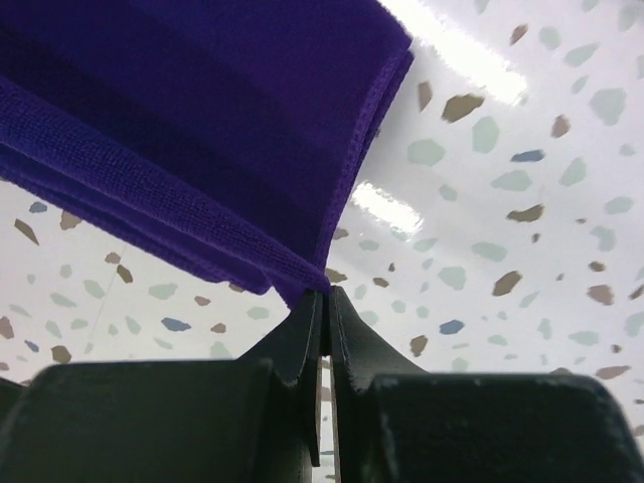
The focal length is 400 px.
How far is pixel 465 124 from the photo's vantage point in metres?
0.200

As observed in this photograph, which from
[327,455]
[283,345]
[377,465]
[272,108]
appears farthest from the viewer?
[327,455]

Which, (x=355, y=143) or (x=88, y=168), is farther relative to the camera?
(x=355, y=143)

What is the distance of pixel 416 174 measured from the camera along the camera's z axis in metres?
0.214

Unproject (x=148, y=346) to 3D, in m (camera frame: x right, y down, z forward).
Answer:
(-0.130, 0.071, 0.281)

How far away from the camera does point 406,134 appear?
0.203 meters

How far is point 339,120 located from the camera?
0.633ft

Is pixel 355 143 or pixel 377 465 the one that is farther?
pixel 355 143

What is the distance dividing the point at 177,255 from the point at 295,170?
0.303 feet

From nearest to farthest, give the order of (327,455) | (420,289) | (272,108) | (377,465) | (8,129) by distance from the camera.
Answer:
(377,465)
(8,129)
(272,108)
(420,289)
(327,455)

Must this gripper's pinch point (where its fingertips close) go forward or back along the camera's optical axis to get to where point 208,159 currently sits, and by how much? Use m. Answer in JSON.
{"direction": "forward", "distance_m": 0.040}

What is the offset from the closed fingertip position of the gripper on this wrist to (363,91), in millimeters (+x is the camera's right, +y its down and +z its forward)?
(18, -93, 40)

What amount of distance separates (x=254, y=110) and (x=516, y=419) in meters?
0.181

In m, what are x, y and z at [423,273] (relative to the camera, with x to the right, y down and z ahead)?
(0.057, 0.016, 0.244)

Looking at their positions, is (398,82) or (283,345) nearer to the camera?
(283,345)

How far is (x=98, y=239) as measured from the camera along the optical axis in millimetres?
240

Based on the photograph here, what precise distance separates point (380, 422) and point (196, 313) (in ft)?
0.831

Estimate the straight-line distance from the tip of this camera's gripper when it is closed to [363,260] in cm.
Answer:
9.4

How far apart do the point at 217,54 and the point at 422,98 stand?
98 millimetres

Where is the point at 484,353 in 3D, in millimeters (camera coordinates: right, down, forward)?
(107, 74, 274)

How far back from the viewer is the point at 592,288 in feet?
0.803

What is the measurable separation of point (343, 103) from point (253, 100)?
43 millimetres

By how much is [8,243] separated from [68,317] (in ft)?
0.201

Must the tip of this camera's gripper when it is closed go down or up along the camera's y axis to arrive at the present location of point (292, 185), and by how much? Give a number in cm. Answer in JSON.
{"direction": "up", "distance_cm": 4.9}

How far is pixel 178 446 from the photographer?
3.0 cm

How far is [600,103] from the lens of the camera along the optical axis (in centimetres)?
19.3

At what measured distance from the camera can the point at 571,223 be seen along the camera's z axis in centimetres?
22.4
